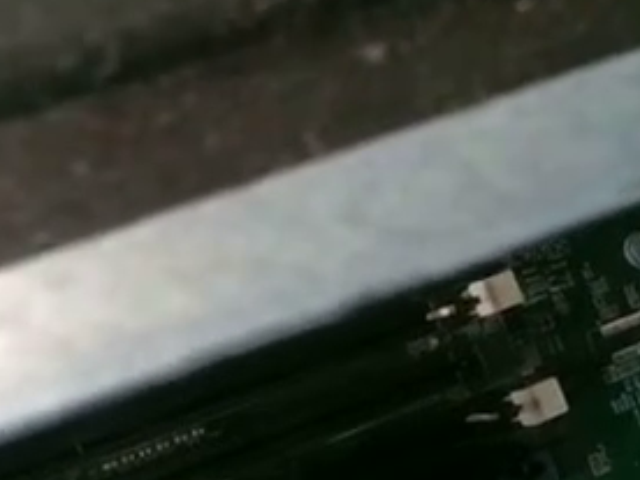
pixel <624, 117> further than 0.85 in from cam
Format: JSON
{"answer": true}

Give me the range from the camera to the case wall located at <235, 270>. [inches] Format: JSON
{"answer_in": 1.2}

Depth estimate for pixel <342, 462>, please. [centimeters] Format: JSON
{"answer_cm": 17.6}

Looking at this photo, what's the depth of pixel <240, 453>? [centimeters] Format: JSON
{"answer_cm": 17.3}

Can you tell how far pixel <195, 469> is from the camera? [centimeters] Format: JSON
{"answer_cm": 17.1}

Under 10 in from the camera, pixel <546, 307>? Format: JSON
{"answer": true}

